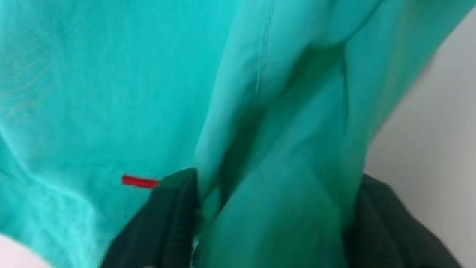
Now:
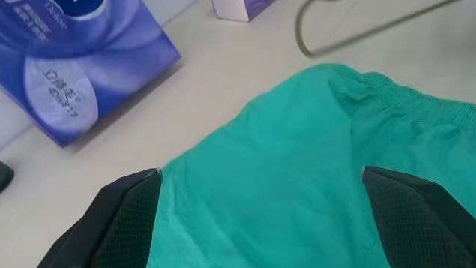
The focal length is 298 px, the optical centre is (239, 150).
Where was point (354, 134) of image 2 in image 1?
out of view
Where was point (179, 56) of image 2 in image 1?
out of view
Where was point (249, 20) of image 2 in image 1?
out of view
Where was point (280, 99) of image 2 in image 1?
out of view
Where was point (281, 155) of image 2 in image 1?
out of view
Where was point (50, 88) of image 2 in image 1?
out of view
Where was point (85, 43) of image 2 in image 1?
out of view
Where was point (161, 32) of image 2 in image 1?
out of view
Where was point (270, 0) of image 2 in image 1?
out of view
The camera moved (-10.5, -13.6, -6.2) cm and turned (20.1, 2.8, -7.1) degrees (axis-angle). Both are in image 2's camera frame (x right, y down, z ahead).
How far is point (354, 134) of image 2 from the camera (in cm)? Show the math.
In image 1: out of view, so can't triangulate
Depth ≈ 28.7 cm
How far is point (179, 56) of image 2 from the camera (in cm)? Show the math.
In image 1: out of view, so can't triangulate
Depth ≈ 50.2 cm
